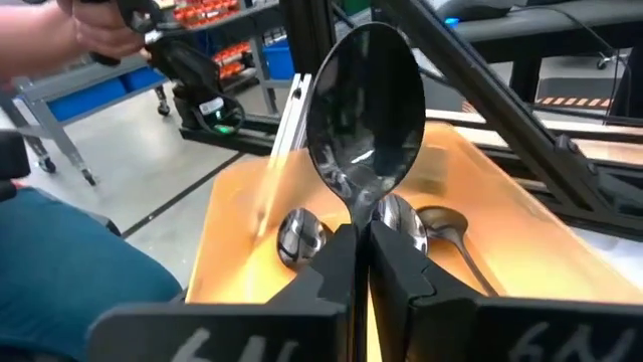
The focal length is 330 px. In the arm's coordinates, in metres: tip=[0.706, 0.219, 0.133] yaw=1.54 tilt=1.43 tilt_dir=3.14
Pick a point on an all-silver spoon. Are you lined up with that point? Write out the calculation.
All-silver spoon: pixel (367, 111)
Where the gripper would land if it went straight down: (355, 237)
Error right in the image ≈ 0.009 m
Error up in the image ≈ 0.024 m
Image right, in the arm's axes = (cos(yaw), sin(yaw)) = (cos(1.54), sin(1.54)) = (0.031, 1.000)
Image up, in the arm's axes = (-sin(yaw), cos(yaw)) = (-1.000, 0.031)
Move = error right · image right + error up · image up = 0.009 · (0.031, 1.000) + 0.024 · (-1.000, 0.031) = (-0.024, 0.010) m
New position = tip + move = (0.706, 0.219) + (-0.024, 0.010) = (0.682, 0.229) m
Distance to move = √((-0.024)² + 0.010²) = 0.026 m
Lined up (within 0.02 m)? 0.026 ≥ 0.02, so no
